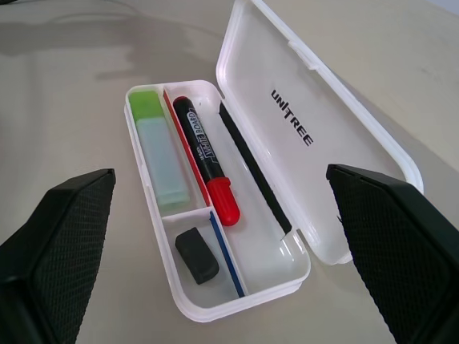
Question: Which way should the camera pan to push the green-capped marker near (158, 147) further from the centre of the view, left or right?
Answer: Right.

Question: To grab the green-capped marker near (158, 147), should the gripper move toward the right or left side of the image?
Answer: Left.

